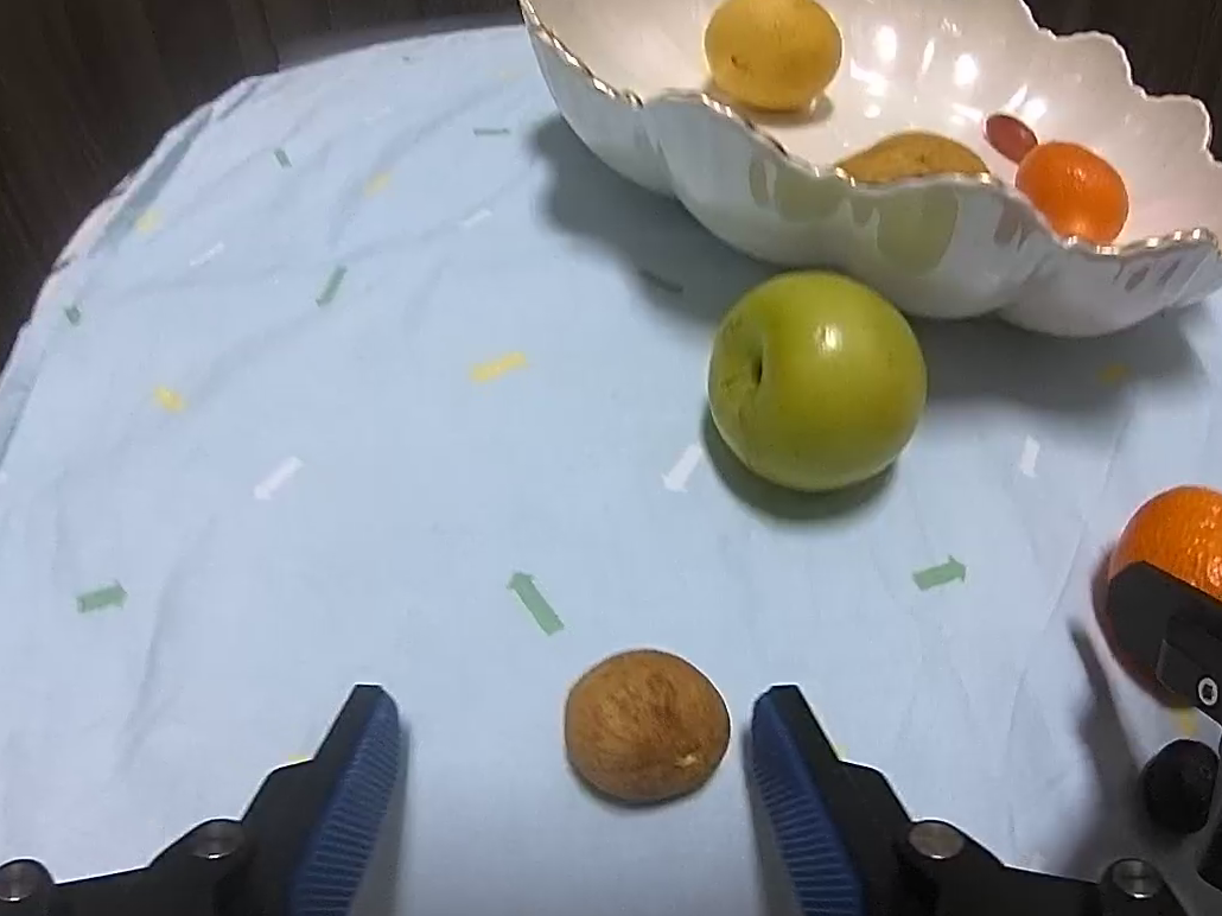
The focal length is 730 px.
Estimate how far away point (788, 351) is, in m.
0.136
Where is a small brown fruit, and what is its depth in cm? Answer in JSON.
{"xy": [644, 725], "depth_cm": 11.0}
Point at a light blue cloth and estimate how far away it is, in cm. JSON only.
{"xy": [368, 356], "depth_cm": 18.7}
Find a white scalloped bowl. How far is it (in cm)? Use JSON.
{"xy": [941, 62], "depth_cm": 27.5}
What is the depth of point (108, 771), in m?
0.120
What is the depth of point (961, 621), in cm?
14.1
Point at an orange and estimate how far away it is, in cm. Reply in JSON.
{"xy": [1067, 179], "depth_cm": 19.0}
